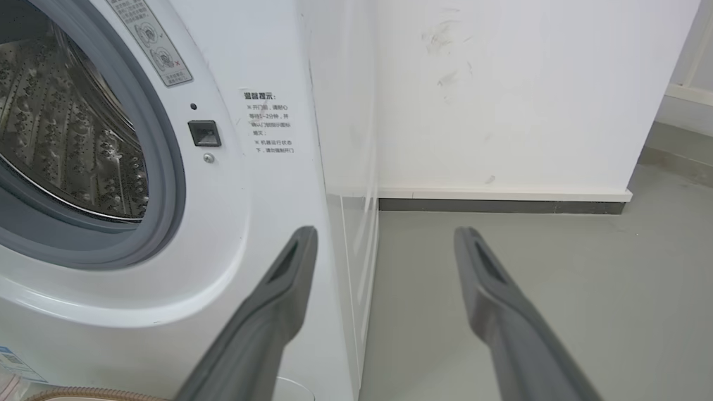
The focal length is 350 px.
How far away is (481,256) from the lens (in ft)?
0.318

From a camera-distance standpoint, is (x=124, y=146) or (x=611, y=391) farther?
(x=124, y=146)

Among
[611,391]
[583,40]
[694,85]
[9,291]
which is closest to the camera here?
[9,291]

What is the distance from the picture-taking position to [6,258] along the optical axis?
0.441 meters

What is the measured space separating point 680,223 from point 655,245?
0.504ft

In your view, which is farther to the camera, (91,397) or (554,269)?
(554,269)

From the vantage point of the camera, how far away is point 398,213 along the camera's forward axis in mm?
1025

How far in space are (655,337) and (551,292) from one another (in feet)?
0.662

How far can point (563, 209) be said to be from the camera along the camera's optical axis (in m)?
0.939

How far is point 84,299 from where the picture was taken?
462mm

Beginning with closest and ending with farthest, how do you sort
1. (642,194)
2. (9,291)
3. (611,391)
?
(9,291) < (611,391) < (642,194)

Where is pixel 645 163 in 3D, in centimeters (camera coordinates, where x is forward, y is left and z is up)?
(116.6, -103.0, 13.6)

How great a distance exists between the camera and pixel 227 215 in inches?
13.72

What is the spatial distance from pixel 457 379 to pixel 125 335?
0.517 meters

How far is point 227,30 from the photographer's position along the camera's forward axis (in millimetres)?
237

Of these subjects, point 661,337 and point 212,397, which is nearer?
point 212,397

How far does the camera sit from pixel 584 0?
0.680 m

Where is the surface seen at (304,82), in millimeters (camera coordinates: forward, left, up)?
(250, 36, 82)

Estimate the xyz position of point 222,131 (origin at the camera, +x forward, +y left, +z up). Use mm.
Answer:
(299, 111, 57)

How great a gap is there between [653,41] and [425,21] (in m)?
0.484

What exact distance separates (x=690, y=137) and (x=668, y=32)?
2.581 ft

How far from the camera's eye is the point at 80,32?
26.7 centimetres

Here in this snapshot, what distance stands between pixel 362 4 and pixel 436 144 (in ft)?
1.513
